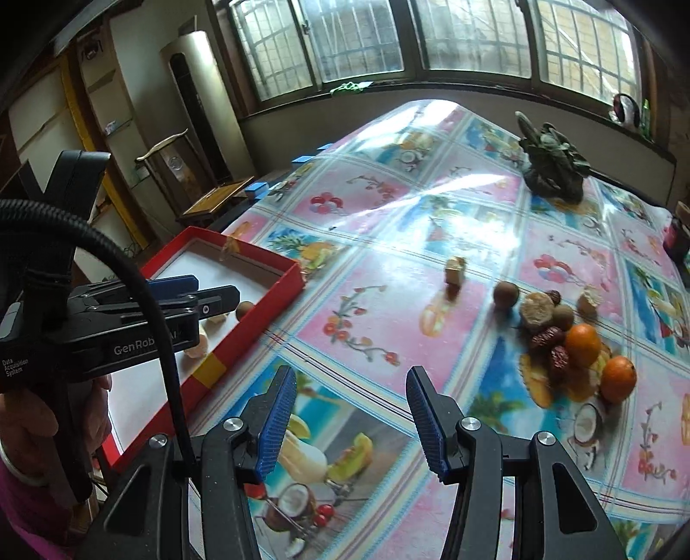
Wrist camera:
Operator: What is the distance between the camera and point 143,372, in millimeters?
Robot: 215 mm
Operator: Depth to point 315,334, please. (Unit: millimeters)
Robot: 222 mm
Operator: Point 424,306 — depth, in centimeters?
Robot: 21.7 cm
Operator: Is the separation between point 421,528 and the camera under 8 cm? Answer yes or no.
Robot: no
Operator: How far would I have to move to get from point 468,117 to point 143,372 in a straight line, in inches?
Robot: 26.9 in
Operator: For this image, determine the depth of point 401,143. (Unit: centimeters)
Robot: 37.9 cm
